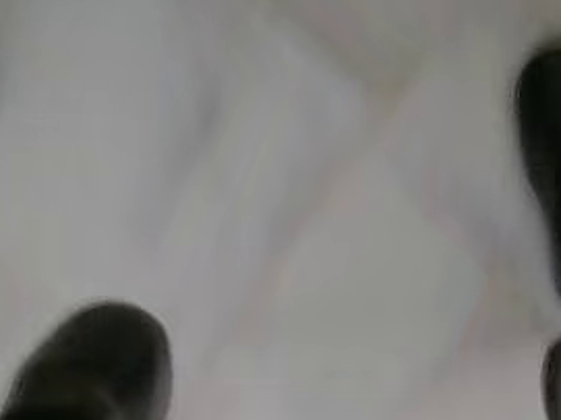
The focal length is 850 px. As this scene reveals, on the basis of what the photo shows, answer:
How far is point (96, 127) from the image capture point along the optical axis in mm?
629

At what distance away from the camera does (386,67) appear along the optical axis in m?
0.59

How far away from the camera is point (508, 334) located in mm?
592

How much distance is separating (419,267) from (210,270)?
15.3 cm

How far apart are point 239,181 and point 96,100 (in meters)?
0.12

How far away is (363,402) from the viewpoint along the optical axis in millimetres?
612

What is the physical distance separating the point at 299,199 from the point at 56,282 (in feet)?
0.64

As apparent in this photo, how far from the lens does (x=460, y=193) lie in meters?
0.59

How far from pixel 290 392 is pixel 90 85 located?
0.879 ft

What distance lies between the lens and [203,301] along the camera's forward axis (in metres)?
0.63

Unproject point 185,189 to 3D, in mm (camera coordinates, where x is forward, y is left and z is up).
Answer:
(622, 69, 14)

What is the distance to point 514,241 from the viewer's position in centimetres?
58.7

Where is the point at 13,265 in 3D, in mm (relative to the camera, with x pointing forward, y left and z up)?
(645, 203, -44)

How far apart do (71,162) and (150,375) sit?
560mm

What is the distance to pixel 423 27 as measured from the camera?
58.8cm

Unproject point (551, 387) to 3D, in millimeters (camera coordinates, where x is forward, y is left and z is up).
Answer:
(102, -34, -22)

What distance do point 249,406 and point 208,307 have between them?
82mm

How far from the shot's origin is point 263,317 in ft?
2.03
